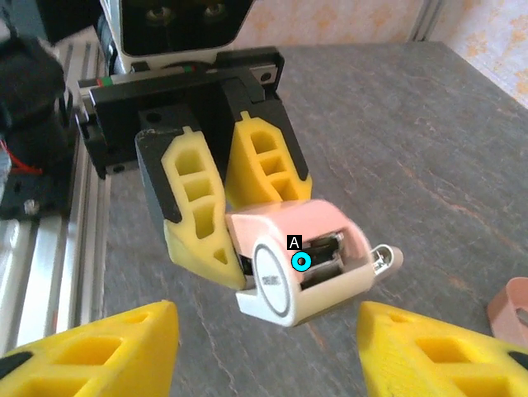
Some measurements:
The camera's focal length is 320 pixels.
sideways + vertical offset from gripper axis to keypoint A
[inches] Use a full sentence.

Depth aside, aligning with keypoint A needs a move of 0.4 in right and 0.7 in up.

